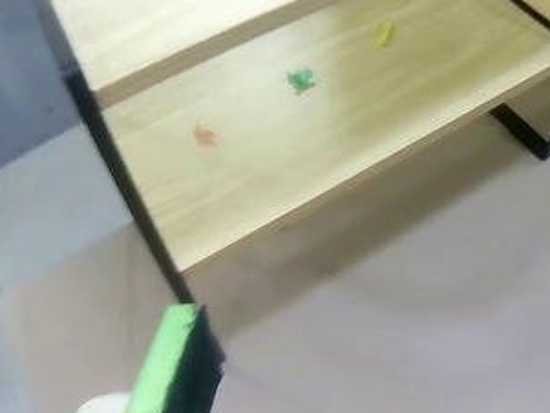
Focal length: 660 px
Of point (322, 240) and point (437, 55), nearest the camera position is point (437, 55).
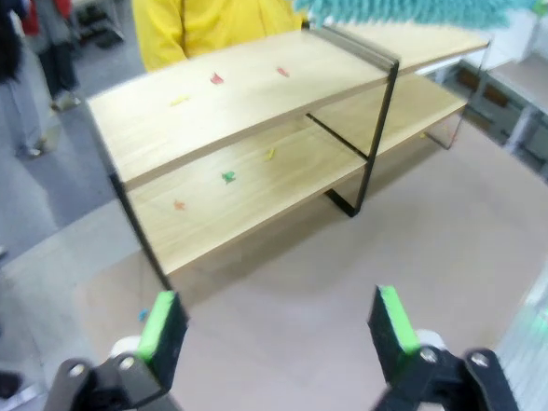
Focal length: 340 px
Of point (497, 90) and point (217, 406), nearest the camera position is point (217, 406).
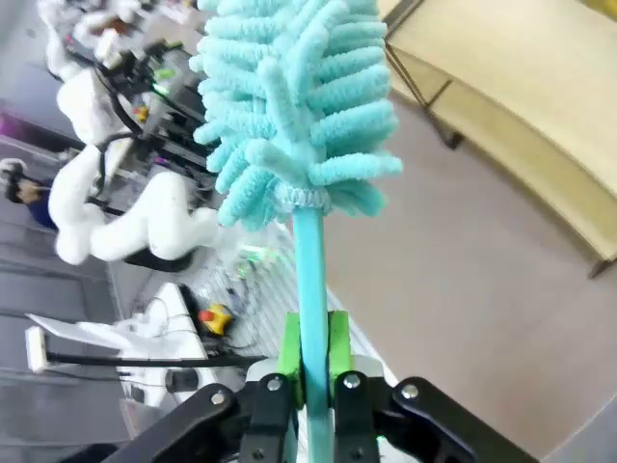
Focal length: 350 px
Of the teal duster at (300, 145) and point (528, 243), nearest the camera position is the teal duster at (300, 145).
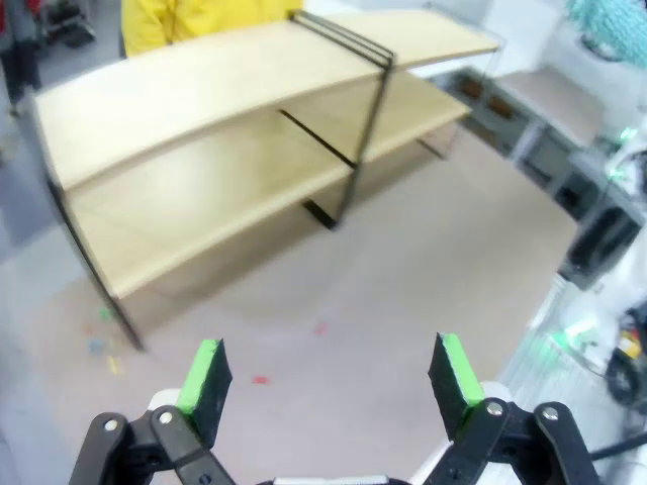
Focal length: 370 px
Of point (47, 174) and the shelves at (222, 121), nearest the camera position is point (47, 174).
